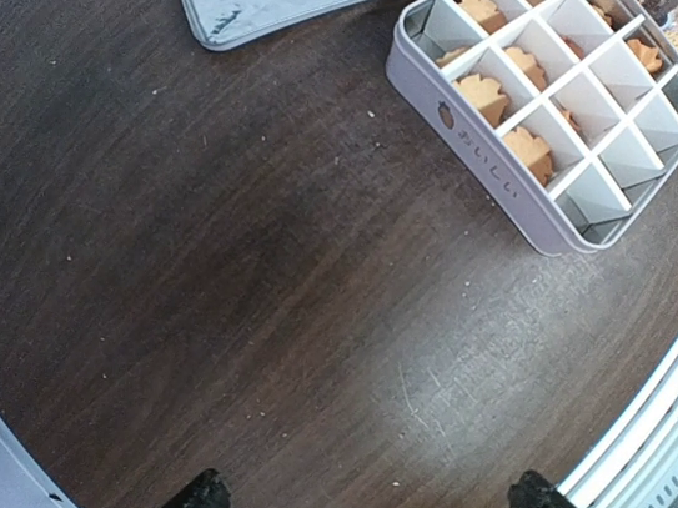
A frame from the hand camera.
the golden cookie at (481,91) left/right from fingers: 2.7 inches to the right
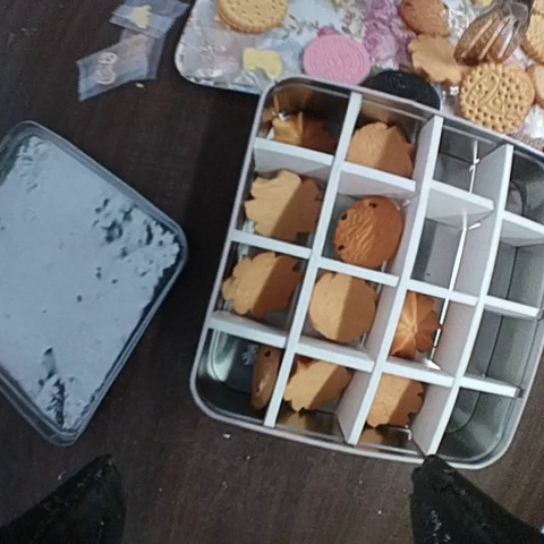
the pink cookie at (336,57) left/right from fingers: 1.7 inches to the right
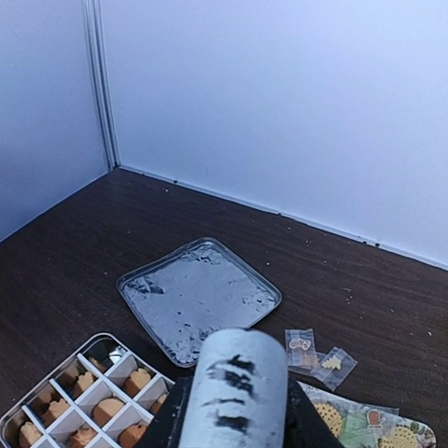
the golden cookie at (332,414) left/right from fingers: 4.1 inches to the right
